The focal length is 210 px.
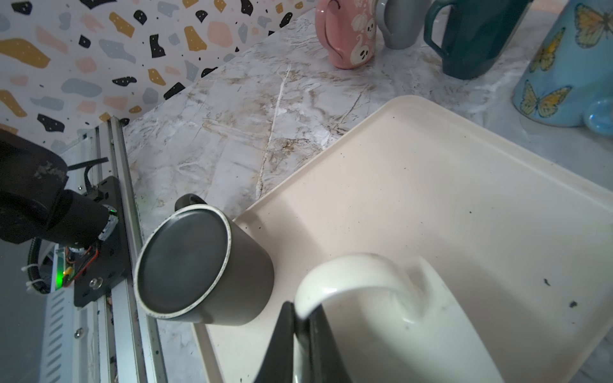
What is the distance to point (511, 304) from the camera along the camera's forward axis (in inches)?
6.99

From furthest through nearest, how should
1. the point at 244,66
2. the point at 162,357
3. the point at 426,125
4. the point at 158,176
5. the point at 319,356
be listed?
1. the point at 244,66
2. the point at 158,176
3. the point at 426,125
4. the point at 162,357
5. the point at 319,356

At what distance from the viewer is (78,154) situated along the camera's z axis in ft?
1.513

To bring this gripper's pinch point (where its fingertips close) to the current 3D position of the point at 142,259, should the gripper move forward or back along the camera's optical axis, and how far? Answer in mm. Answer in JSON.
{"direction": "forward", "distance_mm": 74}

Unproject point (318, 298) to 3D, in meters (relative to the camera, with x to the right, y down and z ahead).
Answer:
(0.007, 0.040, 0.085)

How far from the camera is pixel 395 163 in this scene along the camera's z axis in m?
0.269

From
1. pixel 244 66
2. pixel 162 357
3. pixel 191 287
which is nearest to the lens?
pixel 191 287

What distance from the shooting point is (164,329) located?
0.774ft

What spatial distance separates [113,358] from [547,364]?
399 millimetres

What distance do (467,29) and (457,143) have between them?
13.1 centimetres

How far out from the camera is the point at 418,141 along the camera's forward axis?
276mm

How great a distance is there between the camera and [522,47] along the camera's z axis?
0.320 metres

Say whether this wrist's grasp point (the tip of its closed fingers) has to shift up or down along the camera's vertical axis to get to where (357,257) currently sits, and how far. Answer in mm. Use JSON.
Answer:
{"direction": "up", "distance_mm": 26}

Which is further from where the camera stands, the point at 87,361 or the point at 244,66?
the point at 244,66

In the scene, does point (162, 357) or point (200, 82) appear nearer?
point (162, 357)

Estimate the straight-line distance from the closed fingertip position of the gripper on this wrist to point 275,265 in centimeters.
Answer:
15.1

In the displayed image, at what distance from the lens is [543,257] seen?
188mm

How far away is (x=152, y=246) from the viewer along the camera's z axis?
0.570 feet

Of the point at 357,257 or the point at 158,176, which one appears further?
the point at 158,176

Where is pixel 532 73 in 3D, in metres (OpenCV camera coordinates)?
(0.258, -0.122, 0.240)

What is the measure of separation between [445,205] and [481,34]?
20.3cm

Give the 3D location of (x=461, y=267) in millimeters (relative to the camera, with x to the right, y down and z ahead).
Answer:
(147, 68, 198)

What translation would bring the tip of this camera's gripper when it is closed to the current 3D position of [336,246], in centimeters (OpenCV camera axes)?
(3.9, 0.7, 14.0)

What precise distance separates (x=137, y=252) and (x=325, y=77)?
0.399 meters

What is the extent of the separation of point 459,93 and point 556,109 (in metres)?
0.101

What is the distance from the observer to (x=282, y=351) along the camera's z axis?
0.066 meters

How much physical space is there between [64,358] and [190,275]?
0.786 feet
